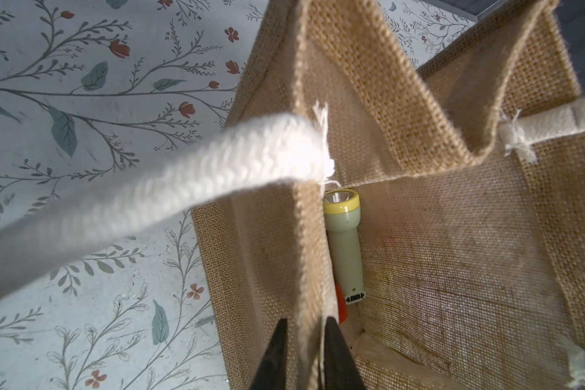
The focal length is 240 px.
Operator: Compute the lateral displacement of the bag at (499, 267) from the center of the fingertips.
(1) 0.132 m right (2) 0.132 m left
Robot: (1) 0.132 m right
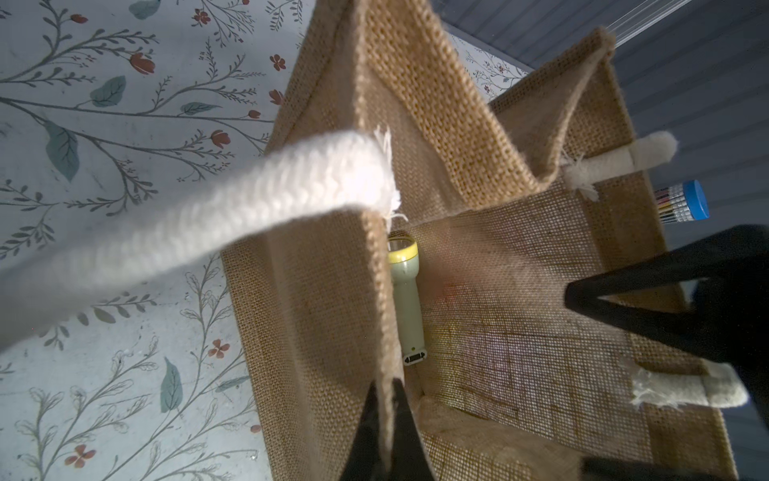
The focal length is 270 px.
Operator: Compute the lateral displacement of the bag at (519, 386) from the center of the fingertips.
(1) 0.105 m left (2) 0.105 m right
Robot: (2) 0.105 m right
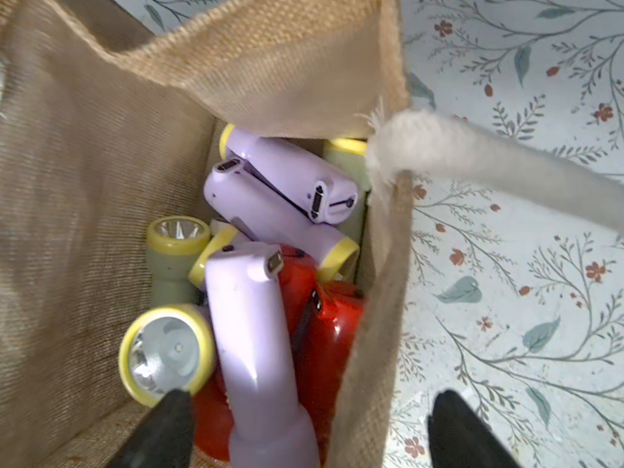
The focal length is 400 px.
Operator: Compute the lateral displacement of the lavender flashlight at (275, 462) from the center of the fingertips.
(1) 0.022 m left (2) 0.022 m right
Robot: (1) 0.022 m left
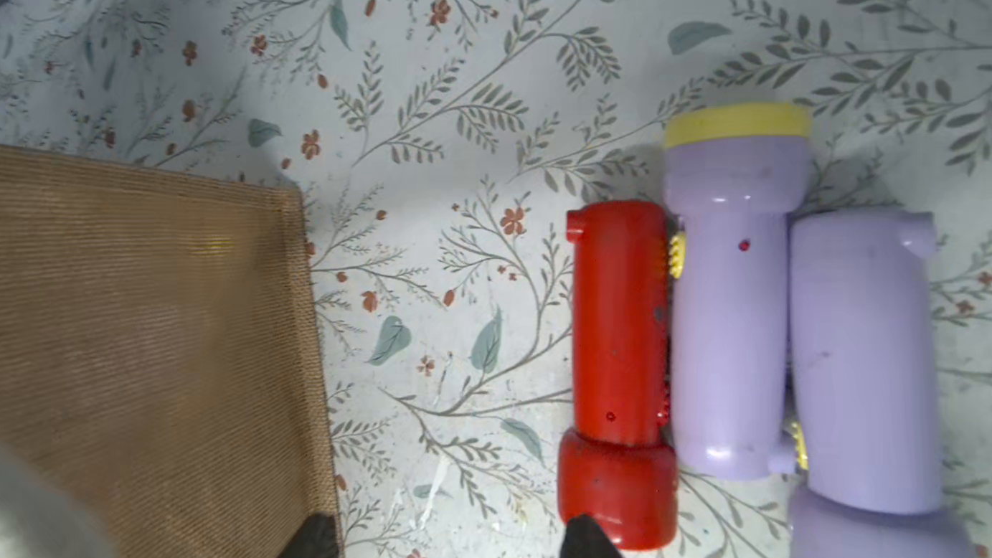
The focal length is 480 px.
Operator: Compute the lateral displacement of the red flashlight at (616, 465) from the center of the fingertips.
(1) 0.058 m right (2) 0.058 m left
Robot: (1) 0.058 m right
